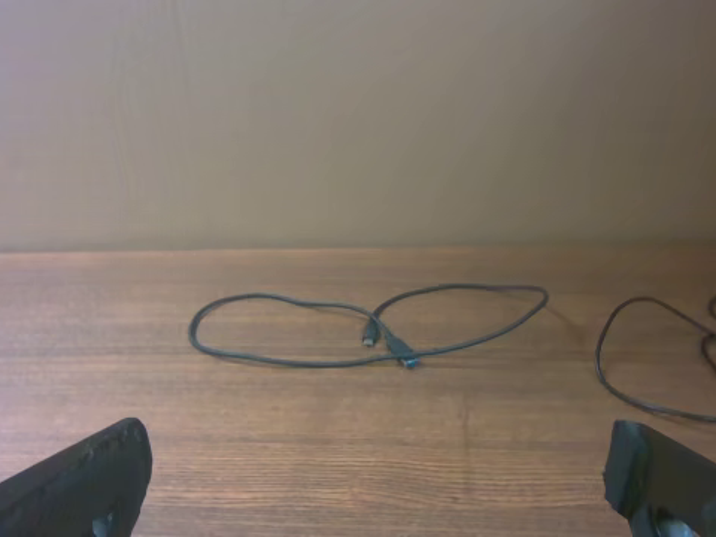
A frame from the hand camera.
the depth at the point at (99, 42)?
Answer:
54.9 centimeters.
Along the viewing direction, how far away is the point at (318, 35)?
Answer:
52.9 centimeters.
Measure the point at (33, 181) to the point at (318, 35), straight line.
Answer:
40.4 centimeters.
